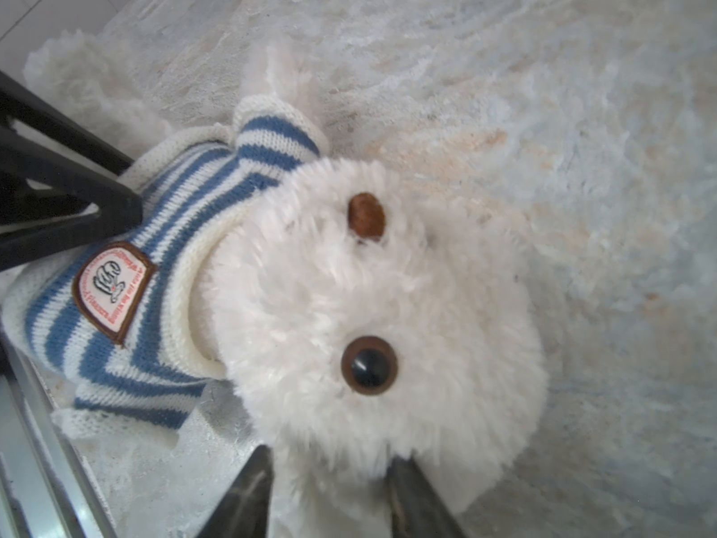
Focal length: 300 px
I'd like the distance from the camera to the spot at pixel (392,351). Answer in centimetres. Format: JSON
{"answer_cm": 7.9}
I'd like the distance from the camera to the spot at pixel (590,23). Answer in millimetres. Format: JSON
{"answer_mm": 234}
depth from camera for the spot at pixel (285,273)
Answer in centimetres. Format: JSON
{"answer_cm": 8.9}
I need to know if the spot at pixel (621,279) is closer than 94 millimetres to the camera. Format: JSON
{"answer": false}
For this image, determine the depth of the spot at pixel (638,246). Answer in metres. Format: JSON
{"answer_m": 0.169}
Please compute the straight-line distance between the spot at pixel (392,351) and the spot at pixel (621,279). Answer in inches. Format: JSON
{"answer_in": 5.8}
